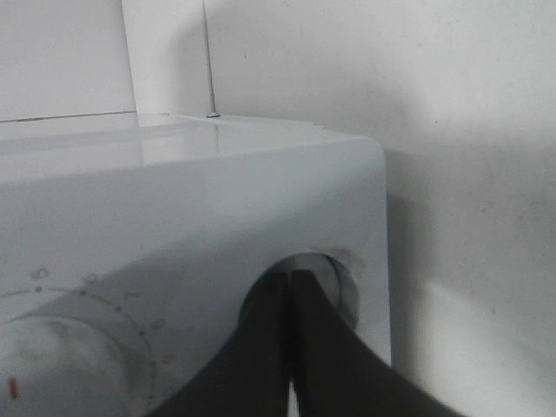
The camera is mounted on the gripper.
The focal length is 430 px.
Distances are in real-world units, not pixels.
the point at (133, 99) ↔ the point at (365, 46) distance ... 0.75 m
real distance the point at (370, 236) to the point at (539, 335) ... 0.04 m
the point at (500, 363) distance to camera ... 0.11 m
farther of the point at (373, 122) and the point at (370, 236) ... the point at (373, 122)
estimated 3D distance, the point at (373, 122) to the point at (500, 363) ... 0.08 m
distance camera to the point at (101, 67) ... 0.80 m
the point at (365, 46) camera distance ... 0.15 m
